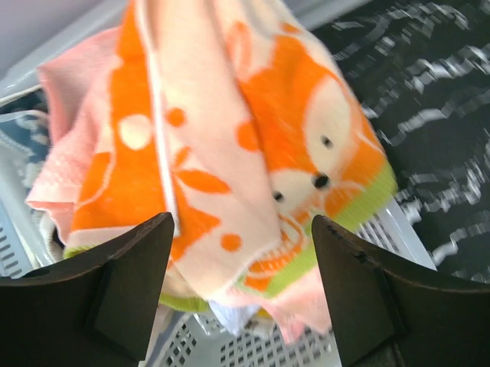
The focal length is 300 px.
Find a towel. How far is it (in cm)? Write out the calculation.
Pixel: (230, 126)
Endpoints: (92, 85), (358, 225)
Apparent size = sqrt((358 - 92)**2 + (225 - 85)**2) = 301 px
Physical size ~ 24.9 cm
Depth = focal length * physical size / apparent size = 300 * 24.9 / 301 = 24.8 cm
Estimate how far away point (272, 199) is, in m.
0.25
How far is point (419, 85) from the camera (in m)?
0.33
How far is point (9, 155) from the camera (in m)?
0.26
